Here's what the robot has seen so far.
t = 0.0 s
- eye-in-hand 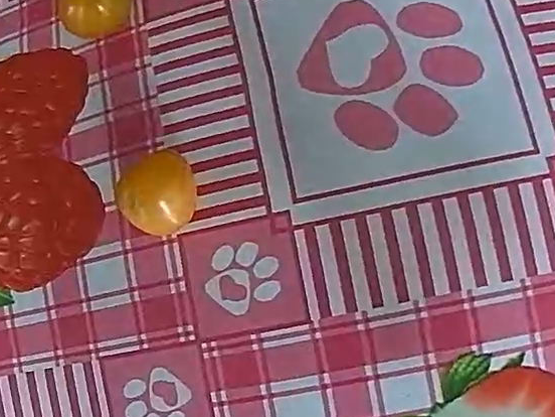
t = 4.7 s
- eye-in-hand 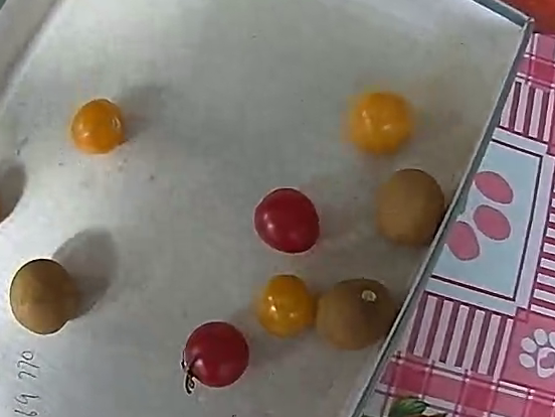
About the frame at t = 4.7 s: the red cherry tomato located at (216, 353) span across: 0.024 meters.
